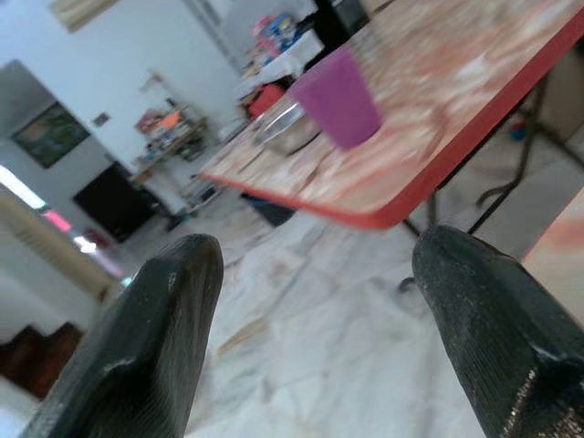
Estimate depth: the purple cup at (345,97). Around 34.8 cm.
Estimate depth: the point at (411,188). Around 25.5 cm.
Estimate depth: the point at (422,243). Around 9.9 cm.
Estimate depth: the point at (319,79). Around 33.5 cm.
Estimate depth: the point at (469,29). Around 45.7 cm.
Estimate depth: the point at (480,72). Around 32.6 cm.
